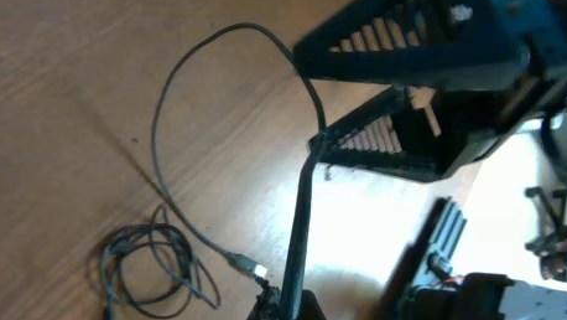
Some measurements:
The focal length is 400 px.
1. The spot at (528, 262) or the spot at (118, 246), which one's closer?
spot at (118, 246)
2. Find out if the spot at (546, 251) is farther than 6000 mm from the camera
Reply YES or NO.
NO
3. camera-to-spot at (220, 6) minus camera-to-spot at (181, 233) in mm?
83
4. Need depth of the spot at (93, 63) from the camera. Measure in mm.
414
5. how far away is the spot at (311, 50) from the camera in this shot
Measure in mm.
157
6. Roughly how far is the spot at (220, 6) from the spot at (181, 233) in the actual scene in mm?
284
